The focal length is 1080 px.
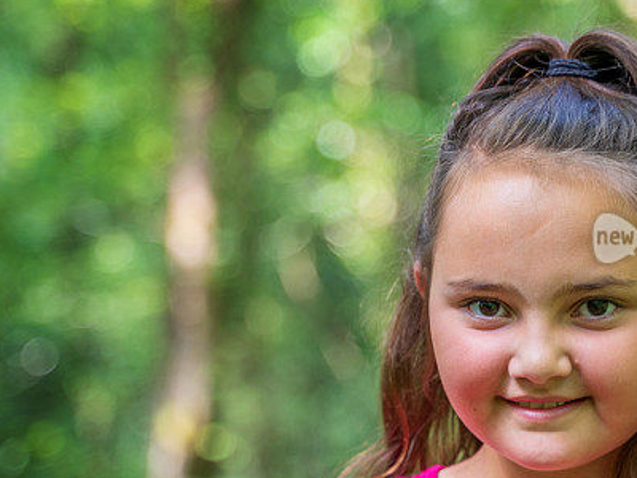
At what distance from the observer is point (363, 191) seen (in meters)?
9.77

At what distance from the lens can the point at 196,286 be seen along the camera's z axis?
7.86 metres

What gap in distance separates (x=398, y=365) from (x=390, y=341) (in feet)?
0.14

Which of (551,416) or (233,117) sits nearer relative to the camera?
(551,416)

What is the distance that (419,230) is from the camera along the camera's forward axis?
5.55ft

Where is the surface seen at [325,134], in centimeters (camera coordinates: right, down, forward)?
(6, -91, 943)

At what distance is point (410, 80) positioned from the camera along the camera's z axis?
32.8ft

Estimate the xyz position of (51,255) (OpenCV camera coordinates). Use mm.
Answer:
(-2474, 155, 10002)

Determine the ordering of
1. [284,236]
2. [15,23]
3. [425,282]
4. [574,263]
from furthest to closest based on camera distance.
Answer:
[284,236] → [15,23] → [425,282] → [574,263]

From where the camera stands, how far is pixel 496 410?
1473 millimetres

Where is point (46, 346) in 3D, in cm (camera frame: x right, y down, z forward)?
(-271, 107, 1077)

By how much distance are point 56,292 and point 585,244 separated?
951 centimetres

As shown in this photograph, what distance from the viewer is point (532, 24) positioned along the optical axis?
7351 mm

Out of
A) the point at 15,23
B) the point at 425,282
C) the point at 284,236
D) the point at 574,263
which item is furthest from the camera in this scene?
the point at 284,236

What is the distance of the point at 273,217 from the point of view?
373 inches

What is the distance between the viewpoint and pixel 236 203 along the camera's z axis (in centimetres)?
911

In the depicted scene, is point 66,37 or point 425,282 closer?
point 425,282

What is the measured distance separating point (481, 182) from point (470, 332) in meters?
0.21

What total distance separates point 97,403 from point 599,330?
10.2 metres

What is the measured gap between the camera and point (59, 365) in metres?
10.9

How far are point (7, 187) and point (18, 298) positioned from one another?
1023mm

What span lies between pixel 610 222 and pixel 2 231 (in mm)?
8313

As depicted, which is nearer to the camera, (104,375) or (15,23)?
(15,23)
